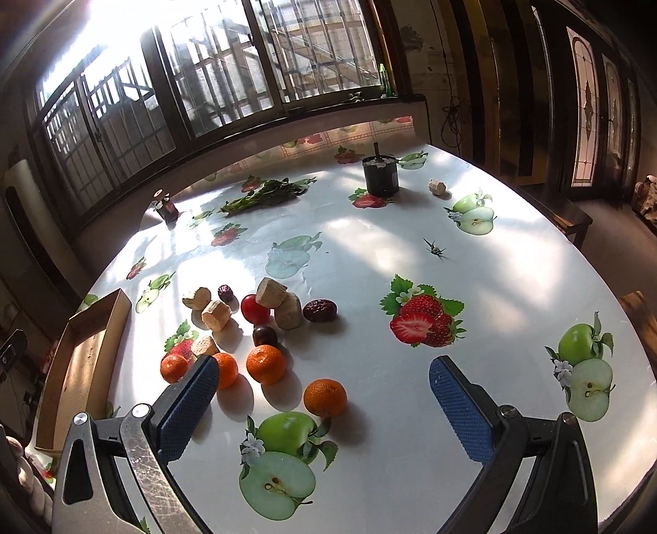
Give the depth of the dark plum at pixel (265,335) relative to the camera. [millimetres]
220 millimetres
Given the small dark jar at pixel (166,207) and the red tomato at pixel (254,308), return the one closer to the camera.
the red tomato
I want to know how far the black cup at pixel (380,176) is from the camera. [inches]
14.9 inches
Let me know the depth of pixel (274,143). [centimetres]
115.1 centimetres
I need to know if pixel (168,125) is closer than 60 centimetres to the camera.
no
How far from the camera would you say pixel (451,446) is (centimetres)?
13.1 centimetres
